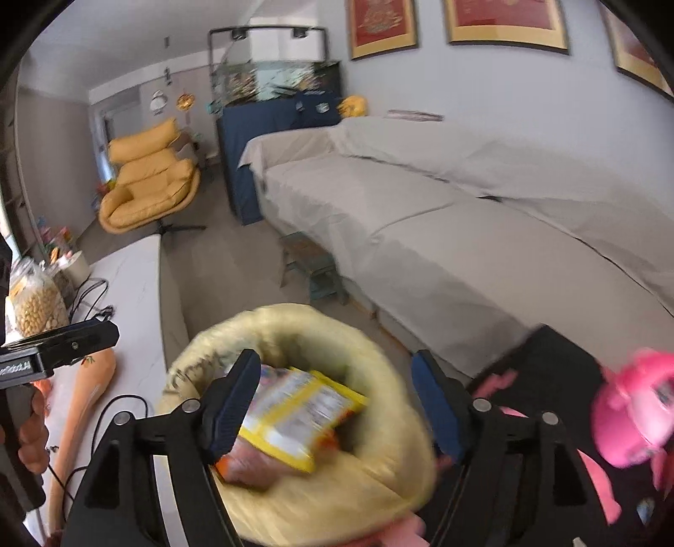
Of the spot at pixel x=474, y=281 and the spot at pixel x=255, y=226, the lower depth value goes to the spot at pixel x=474, y=281.
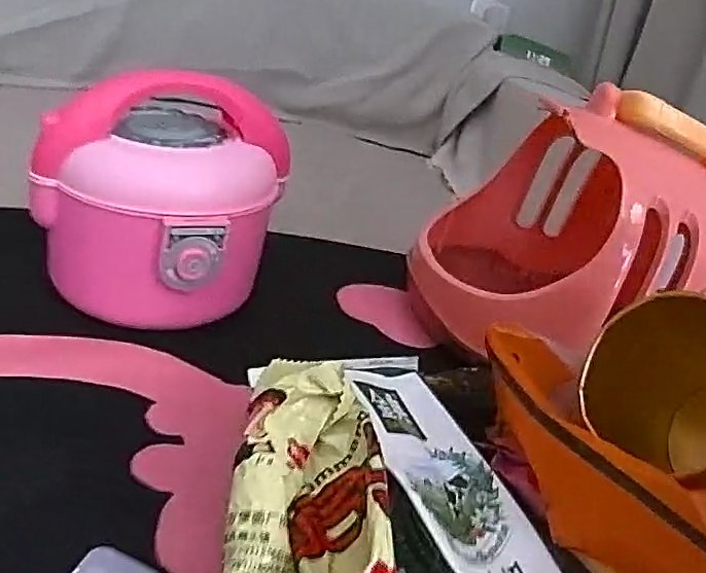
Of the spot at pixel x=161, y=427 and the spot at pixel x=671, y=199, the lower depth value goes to the spot at pixel x=161, y=427.
